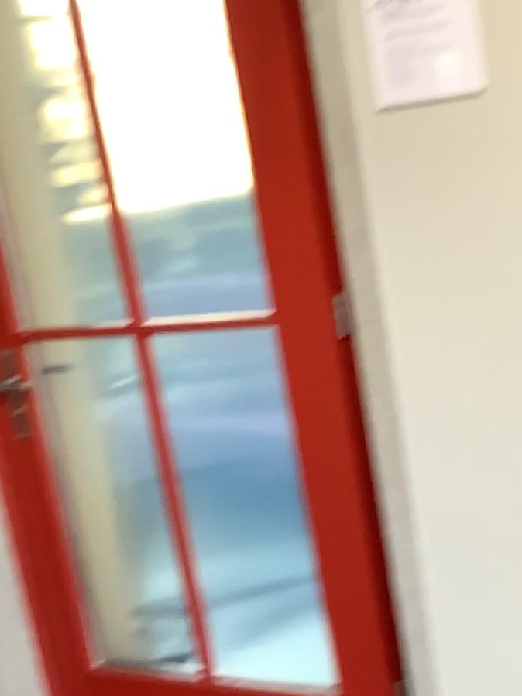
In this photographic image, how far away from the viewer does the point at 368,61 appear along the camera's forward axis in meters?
2.29

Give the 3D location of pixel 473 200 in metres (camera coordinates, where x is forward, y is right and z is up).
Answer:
(2.25, 0.38, 0.27)

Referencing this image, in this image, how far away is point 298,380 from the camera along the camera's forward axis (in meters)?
2.63

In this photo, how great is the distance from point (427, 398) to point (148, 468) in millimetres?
897

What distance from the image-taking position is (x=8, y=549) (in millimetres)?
3183

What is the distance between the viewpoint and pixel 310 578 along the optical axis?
9.05 ft

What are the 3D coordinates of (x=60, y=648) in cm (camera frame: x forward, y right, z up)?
(326, -52, -78)

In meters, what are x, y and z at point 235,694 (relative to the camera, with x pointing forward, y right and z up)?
(2.97, -0.06, -0.83)

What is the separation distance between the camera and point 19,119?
3.25 meters

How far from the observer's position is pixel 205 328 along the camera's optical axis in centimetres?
273

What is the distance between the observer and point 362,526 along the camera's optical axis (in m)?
2.63

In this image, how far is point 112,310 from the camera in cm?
327

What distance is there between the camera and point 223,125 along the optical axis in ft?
8.47
